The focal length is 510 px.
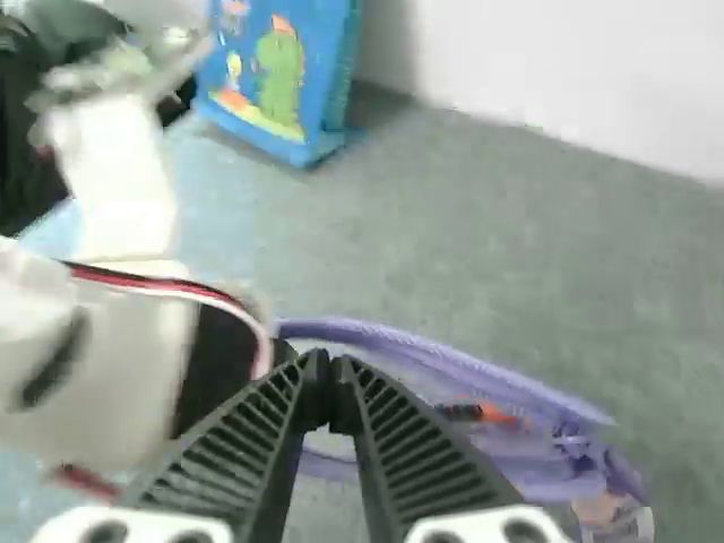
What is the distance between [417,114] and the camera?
53.4cm

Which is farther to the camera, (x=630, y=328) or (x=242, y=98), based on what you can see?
(x=242, y=98)

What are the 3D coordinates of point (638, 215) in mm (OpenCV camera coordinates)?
(207, -44, 399)

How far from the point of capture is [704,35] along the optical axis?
0.350 meters

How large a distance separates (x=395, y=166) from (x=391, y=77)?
0.137 meters

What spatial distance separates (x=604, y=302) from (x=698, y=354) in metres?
0.064

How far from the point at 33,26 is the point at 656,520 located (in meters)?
0.764

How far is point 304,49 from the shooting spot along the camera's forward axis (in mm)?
477

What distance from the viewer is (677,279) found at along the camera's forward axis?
1.178 feet

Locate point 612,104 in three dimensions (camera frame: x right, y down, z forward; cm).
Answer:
(20.0, -14.0, 42.8)

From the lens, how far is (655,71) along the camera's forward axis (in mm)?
389

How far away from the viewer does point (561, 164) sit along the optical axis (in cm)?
44.8

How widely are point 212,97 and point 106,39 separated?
0.618 feet

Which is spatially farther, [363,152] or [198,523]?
[363,152]

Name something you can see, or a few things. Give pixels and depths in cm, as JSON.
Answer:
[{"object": "blue printed box", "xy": [283, 68], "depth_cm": 49.7}]

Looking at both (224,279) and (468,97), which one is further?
(468,97)

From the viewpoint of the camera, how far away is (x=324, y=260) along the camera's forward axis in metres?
0.433

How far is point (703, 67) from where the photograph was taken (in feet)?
1.197
